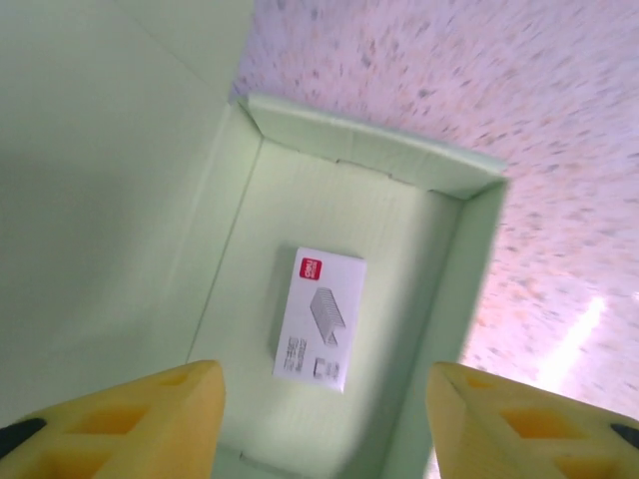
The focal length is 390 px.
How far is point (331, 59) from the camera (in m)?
0.190
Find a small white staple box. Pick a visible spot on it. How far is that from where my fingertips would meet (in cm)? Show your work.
Where the fingertips would meet: at (324, 381), depth ≈ 9.3 cm
Small white staple box: at (326, 281), depth ≈ 16.2 cm
Ahead = object depth - fingertip depth = 16.2 - 9.3 = 6.9 cm
Right of the fingertips ≈ 0.2 cm
Down from the fingertips ≈ -1.6 cm
Total distance = √(ahead² + right² + down²) = √(6.9² + 0.2² + (-1.6)²) = 7.1 cm
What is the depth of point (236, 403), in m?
0.176
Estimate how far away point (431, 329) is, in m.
0.167
